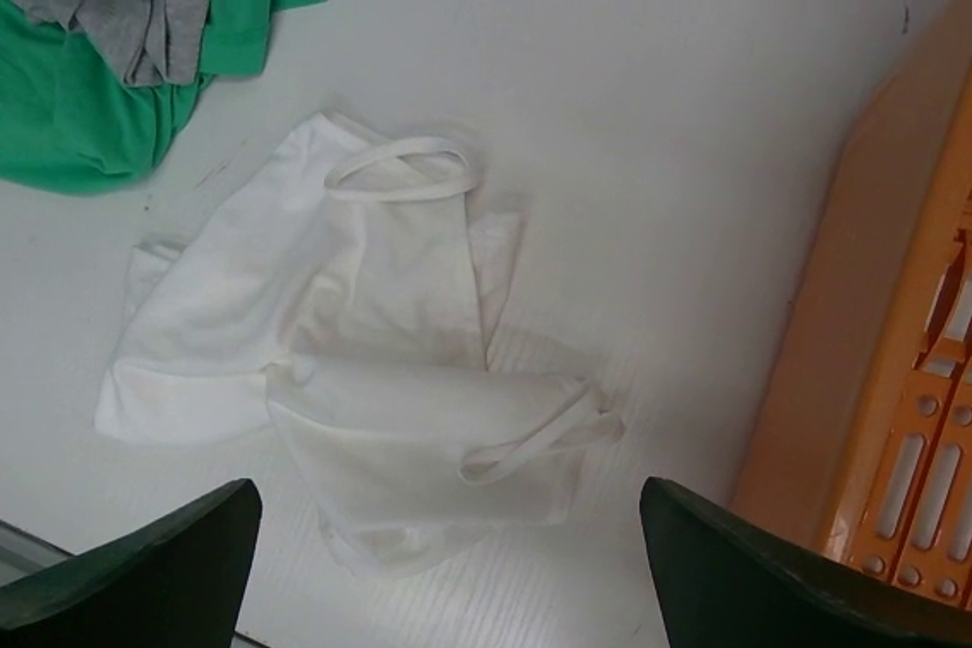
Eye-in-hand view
Only counting the approach direction, the green cloth seen at (x=11, y=95) is forward of the fingertip plane by eleven inches.
To reach the green cloth seen at (x=11, y=95), the hand has to go left.
